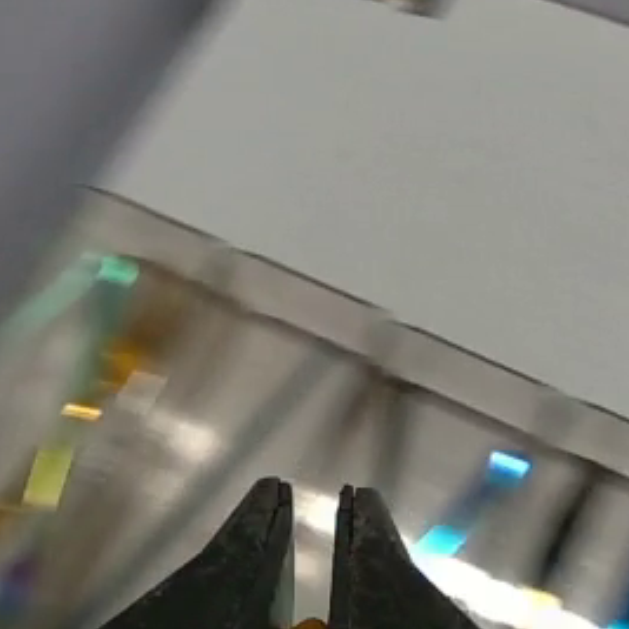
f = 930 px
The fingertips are 26.7 cm off the table.
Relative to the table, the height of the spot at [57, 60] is 4.4 cm.
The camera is 41.2 cm above the table.
